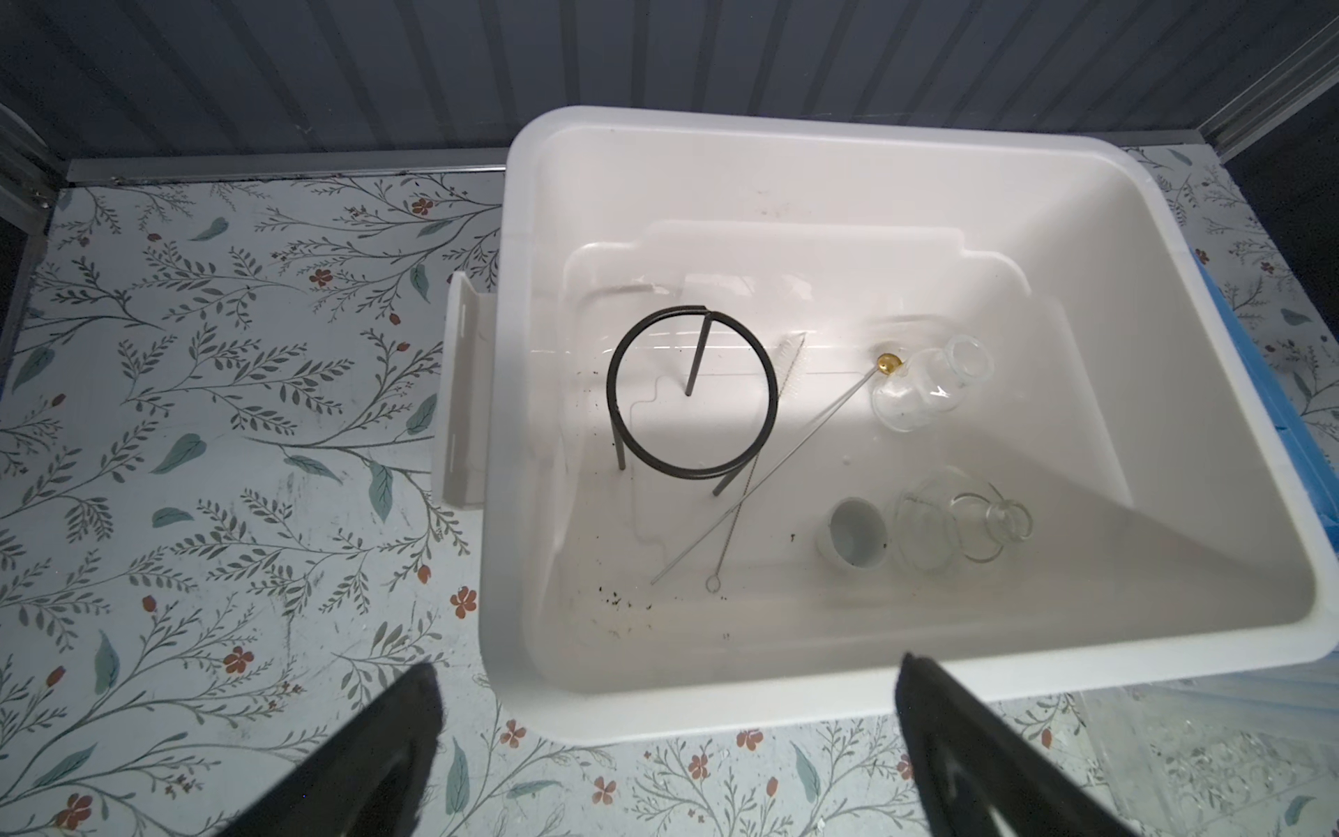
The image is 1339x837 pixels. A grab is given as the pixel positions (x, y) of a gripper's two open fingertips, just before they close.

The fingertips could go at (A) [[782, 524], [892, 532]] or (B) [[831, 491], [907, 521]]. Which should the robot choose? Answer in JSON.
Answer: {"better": "A", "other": "blocked"}

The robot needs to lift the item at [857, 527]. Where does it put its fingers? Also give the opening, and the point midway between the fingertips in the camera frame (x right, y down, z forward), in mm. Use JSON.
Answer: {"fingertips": [[789, 543], [888, 549]], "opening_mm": 73, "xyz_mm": [118, 83, 330]}

